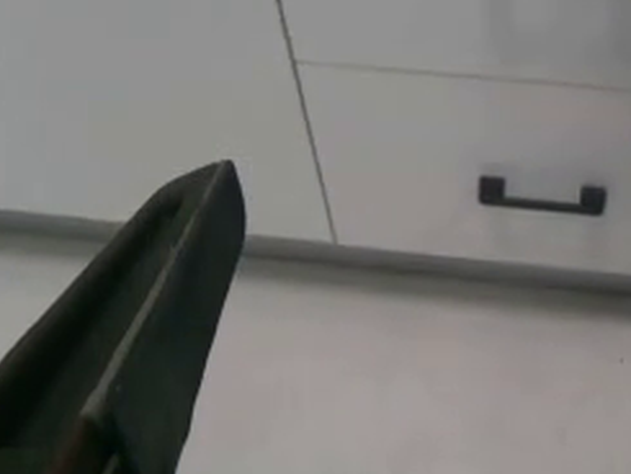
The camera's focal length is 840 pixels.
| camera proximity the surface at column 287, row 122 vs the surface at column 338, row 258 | surface at column 287, row 122 |
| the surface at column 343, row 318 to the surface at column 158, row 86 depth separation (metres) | 0.17 |
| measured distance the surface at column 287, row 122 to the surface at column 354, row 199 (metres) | 0.10 |
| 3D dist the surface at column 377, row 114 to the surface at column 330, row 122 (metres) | 0.04 |
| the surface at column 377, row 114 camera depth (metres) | 0.65 |
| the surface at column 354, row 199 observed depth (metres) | 0.74 |
